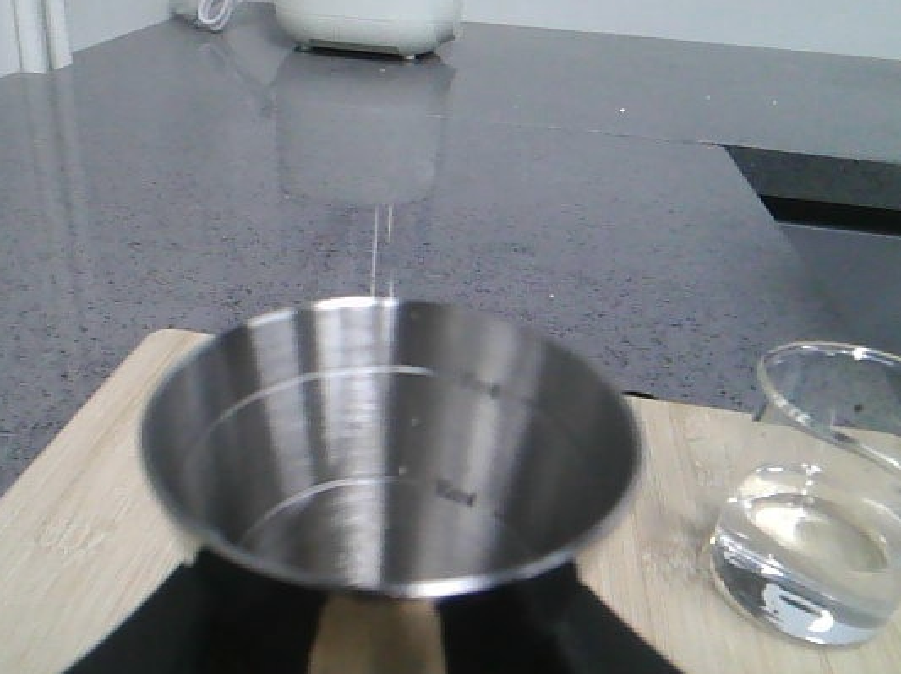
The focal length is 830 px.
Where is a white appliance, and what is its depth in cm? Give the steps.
Pixel: (365, 5)
Endpoints: (276, 8), (460, 8)
Apparent span = 460 - 276 = 184 px
True span ~ 20.6 cm
Distance from the camera = focal length * true span / apparent span = 830 * 20.6 / 184 = 92.9 cm
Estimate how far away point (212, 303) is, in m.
0.389
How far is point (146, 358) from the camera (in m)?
0.304
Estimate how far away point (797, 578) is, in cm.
21.1
